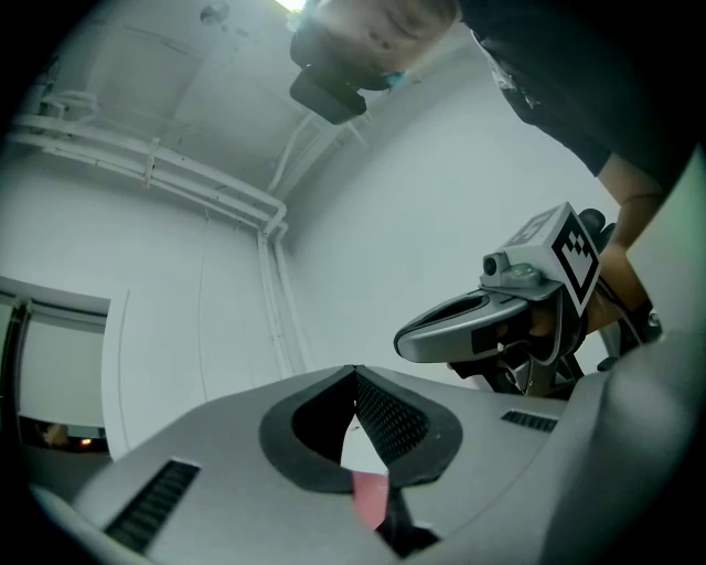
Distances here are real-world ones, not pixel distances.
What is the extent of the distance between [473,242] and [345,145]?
2.01 m

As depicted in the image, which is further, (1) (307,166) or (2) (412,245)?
(1) (307,166)

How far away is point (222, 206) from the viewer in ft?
4.33

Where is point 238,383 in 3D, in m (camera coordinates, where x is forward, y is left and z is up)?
(0.815, 0.699, -0.620)

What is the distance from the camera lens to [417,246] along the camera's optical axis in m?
1.21

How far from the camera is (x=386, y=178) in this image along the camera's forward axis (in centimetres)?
144.2

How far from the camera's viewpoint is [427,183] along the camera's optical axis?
3.994 feet

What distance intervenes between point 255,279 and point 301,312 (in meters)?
0.52

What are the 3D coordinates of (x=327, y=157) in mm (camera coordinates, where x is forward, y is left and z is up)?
(1961, 350, 1732)

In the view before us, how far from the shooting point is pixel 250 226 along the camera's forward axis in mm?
1691

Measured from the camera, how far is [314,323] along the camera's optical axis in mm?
1560

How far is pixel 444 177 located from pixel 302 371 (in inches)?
76.46

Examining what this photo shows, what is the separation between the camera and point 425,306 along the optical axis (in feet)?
3.65

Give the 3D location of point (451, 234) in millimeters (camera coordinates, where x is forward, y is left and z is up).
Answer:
(1082, -721, 352)

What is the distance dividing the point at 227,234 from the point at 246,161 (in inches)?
40.68

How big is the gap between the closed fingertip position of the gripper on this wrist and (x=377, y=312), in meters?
1.20

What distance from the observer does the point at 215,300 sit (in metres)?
0.99

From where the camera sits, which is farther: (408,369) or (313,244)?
(313,244)

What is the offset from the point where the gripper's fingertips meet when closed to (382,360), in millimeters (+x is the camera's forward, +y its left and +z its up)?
(1077, -217, -536)

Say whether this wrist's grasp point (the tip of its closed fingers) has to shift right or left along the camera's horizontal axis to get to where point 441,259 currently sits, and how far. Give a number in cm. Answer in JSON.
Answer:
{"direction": "right", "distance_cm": 62.9}

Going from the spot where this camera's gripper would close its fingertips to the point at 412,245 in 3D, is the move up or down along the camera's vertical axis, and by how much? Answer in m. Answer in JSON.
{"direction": "up", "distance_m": 0.344}

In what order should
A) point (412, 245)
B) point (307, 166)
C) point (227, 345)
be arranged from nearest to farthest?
point (227, 345)
point (412, 245)
point (307, 166)

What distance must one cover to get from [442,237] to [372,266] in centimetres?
59.8

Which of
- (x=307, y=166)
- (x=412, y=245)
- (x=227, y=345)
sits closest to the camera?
(x=227, y=345)

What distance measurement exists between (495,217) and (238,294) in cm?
201.0

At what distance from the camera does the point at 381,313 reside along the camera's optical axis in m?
1.27
